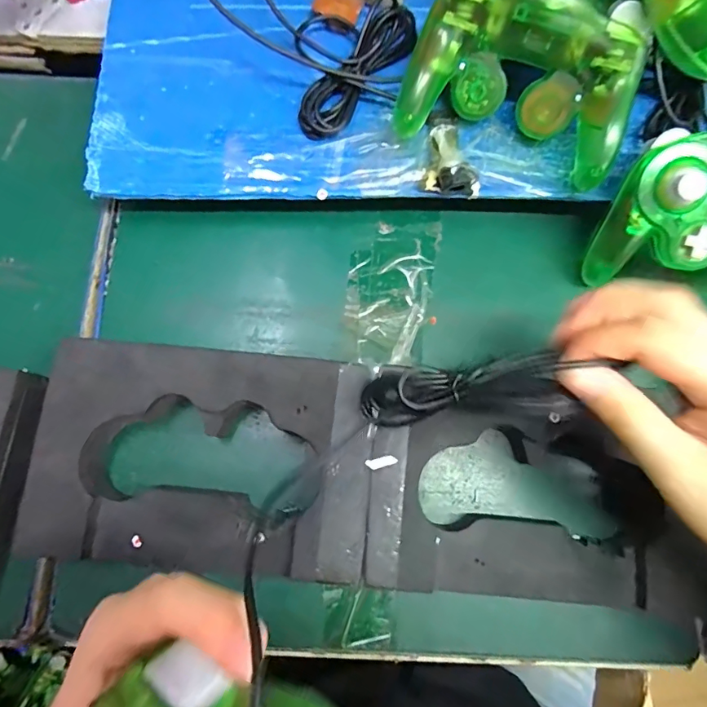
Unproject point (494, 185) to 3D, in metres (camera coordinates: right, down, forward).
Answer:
(0.093, -0.110, 0.302)

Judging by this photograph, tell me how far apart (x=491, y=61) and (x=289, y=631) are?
1.217 feet

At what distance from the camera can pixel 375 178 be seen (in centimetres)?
30.0

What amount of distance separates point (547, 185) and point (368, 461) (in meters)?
0.214

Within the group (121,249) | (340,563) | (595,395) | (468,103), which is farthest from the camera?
(121,249)

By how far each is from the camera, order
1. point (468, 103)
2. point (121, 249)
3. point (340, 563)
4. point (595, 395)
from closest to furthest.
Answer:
point (595, 395) < point (340, 563) < point (468, 103) < point (121, 249)

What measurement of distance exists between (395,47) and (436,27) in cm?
5.6

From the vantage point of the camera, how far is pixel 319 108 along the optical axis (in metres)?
0.302

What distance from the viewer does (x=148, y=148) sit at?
309 mm

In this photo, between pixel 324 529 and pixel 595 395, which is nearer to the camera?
pixel 595 395

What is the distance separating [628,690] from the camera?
22.01 inches

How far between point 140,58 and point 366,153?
0.567 ft

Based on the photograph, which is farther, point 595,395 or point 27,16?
point 27,16

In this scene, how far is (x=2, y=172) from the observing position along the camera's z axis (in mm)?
342

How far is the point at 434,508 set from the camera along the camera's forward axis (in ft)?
0.983

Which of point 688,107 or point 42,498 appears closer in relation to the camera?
point 42,498

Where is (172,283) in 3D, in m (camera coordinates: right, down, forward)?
(-0.128, -0.050, 0.329)

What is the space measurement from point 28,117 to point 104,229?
0.113 meters

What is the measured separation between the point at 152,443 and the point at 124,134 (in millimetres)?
206

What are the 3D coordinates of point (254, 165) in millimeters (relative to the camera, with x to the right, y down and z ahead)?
(-66, -124, 305)

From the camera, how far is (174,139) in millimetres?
311

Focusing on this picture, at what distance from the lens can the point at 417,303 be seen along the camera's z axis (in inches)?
12.79

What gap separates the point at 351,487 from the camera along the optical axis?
272mm
